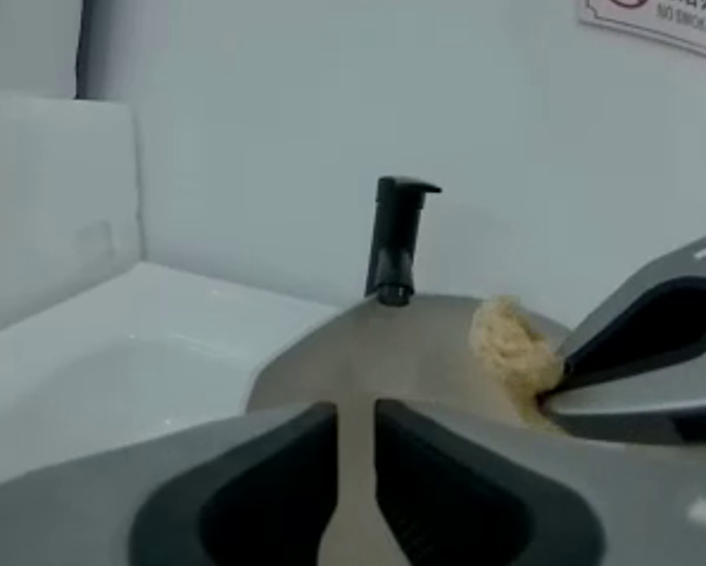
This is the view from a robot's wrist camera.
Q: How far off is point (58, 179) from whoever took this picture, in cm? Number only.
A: 33.9
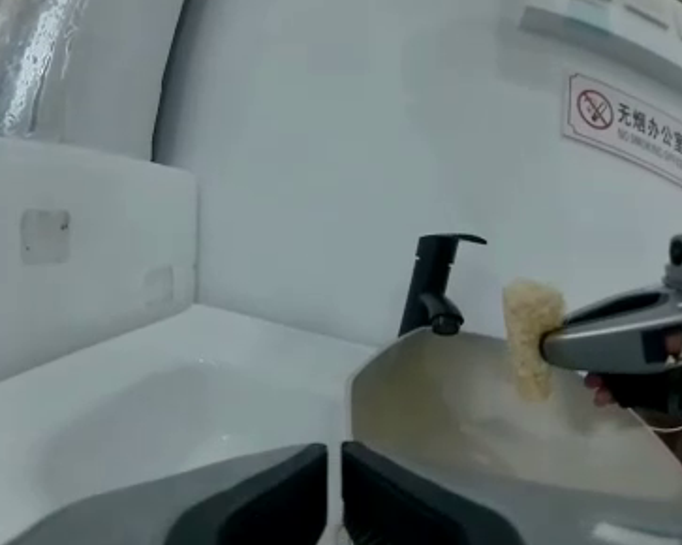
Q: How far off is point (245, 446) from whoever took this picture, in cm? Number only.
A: 28.7
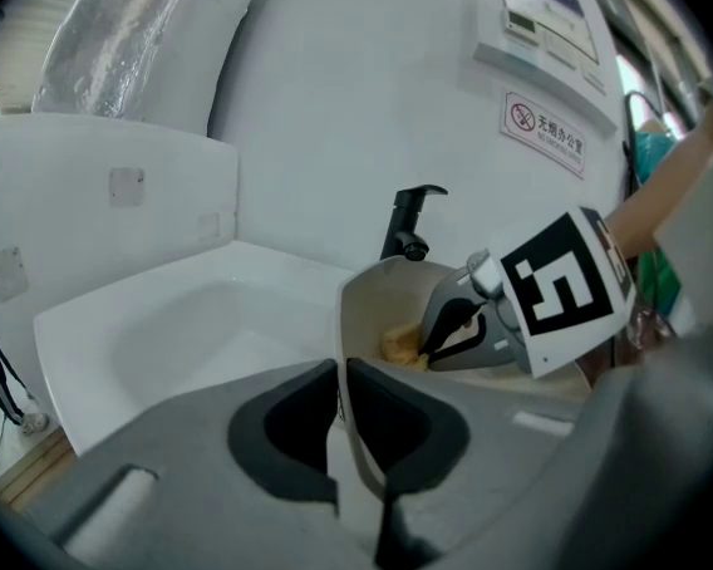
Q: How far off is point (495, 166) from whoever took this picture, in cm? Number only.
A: 29.3
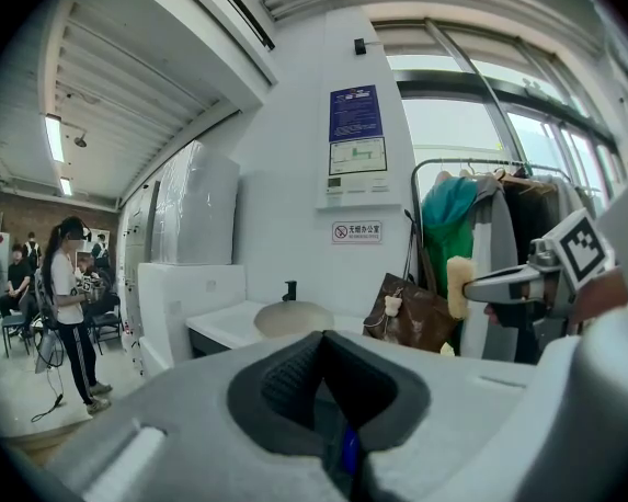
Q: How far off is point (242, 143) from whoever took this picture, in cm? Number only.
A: 116.9
